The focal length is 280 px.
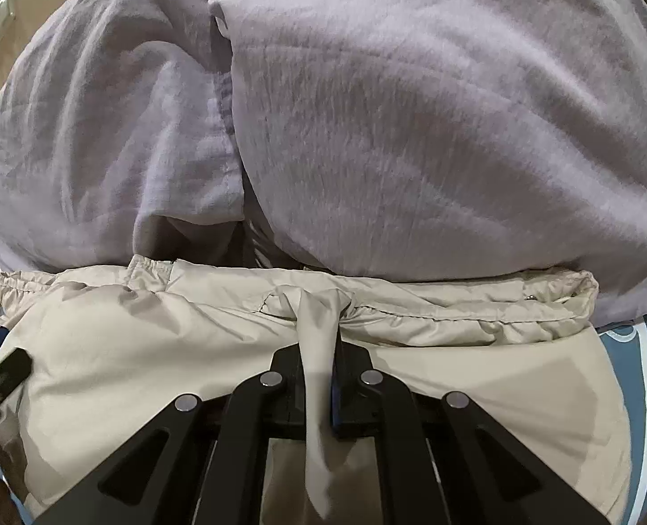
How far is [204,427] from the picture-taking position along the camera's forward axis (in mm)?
62

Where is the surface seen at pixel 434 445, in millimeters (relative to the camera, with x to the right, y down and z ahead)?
(33, 55, 64)

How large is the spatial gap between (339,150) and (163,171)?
0.123 meters

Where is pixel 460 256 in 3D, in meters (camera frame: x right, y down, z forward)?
(0.079, -0.003, 0.145)

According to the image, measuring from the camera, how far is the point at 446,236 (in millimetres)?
138

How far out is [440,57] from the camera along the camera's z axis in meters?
0.083

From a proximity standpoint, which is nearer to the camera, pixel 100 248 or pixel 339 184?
pixel 339 184

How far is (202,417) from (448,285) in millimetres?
151

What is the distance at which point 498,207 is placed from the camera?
0.373ft

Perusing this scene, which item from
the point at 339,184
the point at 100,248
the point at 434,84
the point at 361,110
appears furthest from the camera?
the point at 100,248

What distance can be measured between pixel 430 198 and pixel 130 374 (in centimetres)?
18.1

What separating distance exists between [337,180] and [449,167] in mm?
58

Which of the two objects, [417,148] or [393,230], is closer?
[417,148]

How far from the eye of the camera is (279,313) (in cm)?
13.4

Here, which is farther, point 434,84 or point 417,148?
point 417,148

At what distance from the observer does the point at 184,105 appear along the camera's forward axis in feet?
0.470

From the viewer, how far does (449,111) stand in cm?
9.3

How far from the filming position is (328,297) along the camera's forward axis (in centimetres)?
13.1

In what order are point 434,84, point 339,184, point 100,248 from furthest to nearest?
point 100,248
point 339,184
point 434,84

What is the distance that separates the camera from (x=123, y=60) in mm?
108

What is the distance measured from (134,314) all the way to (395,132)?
0.538 ft

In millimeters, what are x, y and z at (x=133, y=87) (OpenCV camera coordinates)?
(-131, -119, 125)

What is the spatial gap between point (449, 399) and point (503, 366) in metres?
0.060
